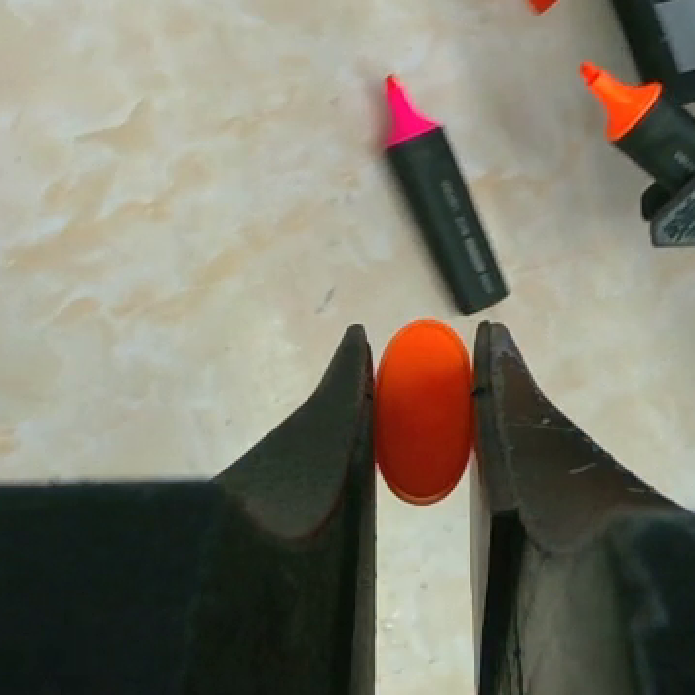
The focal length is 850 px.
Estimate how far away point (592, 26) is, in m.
0.41
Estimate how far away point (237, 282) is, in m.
0.30
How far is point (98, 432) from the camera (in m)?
0.26
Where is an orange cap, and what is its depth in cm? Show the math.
Position in the image: (422, 381)
Edge pixels: (423, 321), (423, 504)
Span in the image = 504 - 321 = 183 px
Actual span ≈ 2.6 cm
Depth = focal length · actual span / span in the image = 850 · 2.6 / 183 = 12.1 cm
